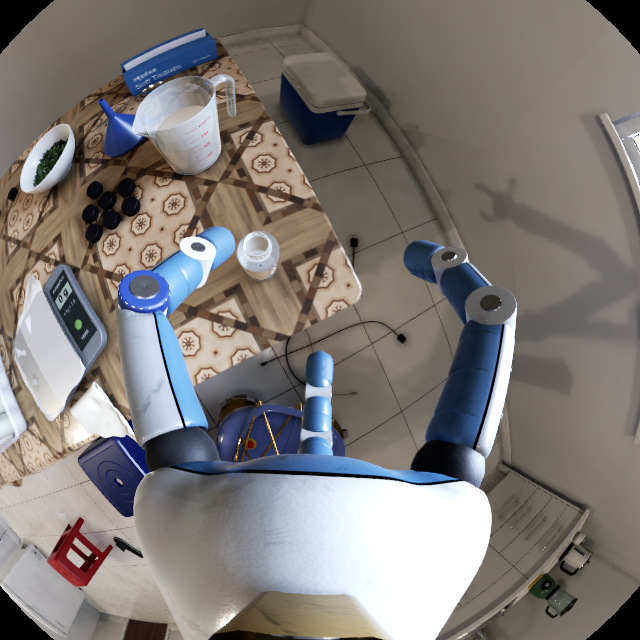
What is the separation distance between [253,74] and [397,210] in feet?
4.00

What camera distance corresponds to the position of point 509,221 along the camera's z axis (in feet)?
2.56

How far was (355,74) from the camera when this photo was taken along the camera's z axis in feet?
3.17

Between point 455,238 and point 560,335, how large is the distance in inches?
28.21

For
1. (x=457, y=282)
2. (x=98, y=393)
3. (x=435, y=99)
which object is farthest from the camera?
(x=435, y=99)

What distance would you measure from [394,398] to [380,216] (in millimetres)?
888

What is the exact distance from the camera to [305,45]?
3.243ft

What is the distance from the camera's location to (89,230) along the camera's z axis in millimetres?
298

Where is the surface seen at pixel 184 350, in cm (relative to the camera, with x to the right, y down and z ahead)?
(-21.9, 4.9, 36.3)

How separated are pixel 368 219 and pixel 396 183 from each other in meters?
0.29

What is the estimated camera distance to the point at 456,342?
122.5cm

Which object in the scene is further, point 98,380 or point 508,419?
point 508,419

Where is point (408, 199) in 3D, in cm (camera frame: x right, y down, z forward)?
(45.9, -62.5, 114.3)

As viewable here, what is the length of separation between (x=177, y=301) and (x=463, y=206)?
1282 mm

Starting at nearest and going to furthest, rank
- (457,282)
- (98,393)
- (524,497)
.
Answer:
(457,282), (98,393), (524,497)

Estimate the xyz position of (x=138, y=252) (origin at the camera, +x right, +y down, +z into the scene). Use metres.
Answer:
(-0.310, -0.115, 0.339)

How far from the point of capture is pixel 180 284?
7.7cm

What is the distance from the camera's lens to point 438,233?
1184 millimetres

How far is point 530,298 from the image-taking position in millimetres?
843

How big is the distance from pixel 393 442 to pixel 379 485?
4.431ft

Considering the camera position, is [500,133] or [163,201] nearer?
[163,201]

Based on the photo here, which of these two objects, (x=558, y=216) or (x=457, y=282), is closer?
(x=457, y=282)

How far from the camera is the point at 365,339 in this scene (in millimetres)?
1114
